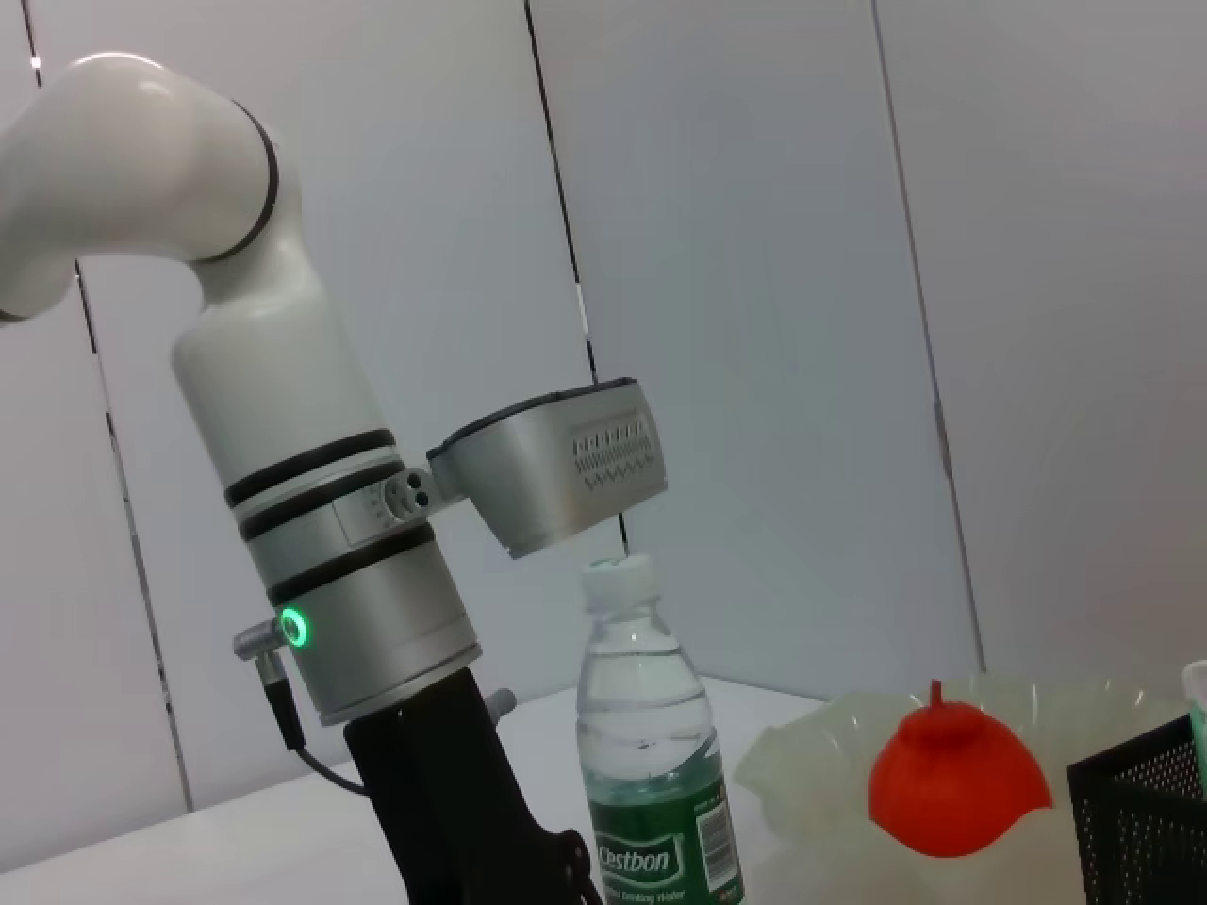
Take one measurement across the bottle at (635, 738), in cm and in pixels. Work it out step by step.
Real size: about 5.9 cm
Edges: (577, 748), (713, 725)
Size in pixels = sqrt((713 - 577)^2 + (748 - 725)^2) = 138 px
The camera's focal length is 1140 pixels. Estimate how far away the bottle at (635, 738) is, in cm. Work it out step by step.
Distance from the camera = focal length * real size / size in pixels = 1140 * 5.9 / 138 = 48.7 cm
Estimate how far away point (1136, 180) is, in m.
0.564
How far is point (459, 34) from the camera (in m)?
0.992
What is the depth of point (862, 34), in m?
0.699
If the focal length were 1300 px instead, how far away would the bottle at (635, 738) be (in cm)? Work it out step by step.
Distance from the camera = focal length * real size / size in pixels = 1300 * 5.9 / 138 = 55.6 cm
